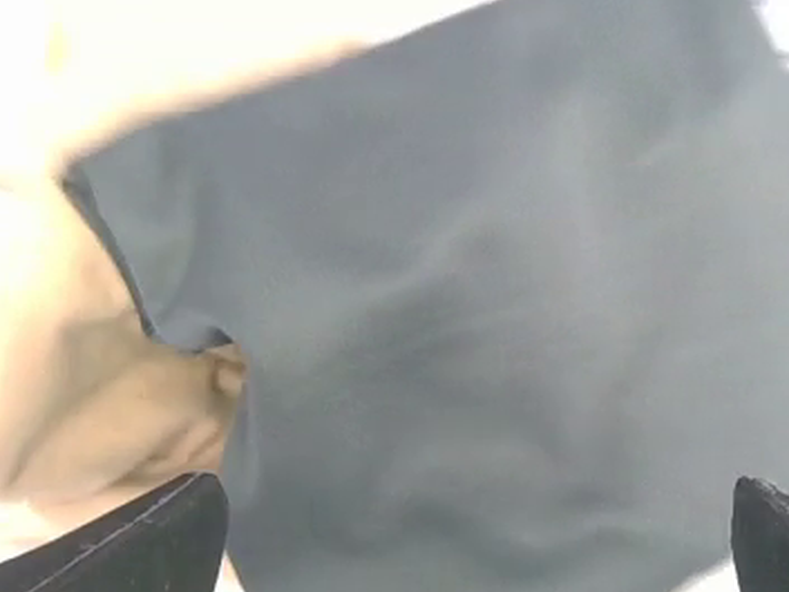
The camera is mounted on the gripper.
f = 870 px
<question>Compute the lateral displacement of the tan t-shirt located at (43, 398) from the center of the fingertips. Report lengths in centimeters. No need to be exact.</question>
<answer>left: 11 centimetres</answer>
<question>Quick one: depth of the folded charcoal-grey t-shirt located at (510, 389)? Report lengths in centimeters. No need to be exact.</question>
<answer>~25 centimetres</answer>
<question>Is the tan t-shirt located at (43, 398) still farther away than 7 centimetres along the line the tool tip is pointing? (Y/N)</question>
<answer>N</answer>
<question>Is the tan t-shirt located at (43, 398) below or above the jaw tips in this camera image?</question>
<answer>above</answer>
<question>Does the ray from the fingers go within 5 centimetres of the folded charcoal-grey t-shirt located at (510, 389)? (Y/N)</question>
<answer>N</answer>
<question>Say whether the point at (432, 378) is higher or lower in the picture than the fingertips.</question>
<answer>higher</answer>
